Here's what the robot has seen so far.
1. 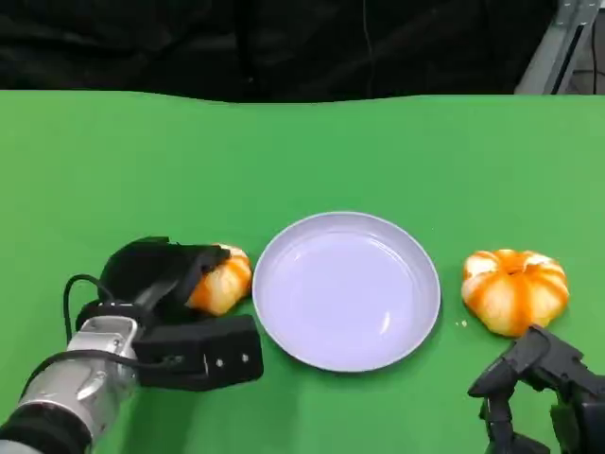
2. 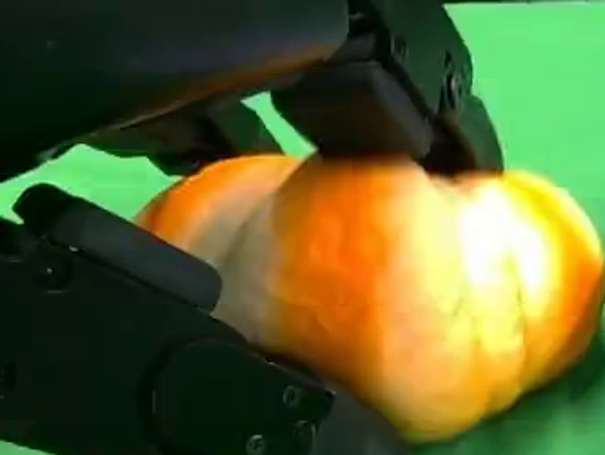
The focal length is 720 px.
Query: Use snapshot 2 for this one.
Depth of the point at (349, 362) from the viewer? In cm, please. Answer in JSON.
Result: {"answer_cm": 11.8}
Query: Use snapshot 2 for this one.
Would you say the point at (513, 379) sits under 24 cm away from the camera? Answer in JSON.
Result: {"answer": true}
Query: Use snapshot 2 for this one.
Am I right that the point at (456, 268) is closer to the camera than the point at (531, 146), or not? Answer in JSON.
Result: {"answer": true}
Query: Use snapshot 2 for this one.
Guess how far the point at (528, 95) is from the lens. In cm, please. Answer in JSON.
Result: {"answer_cm": 29.1}
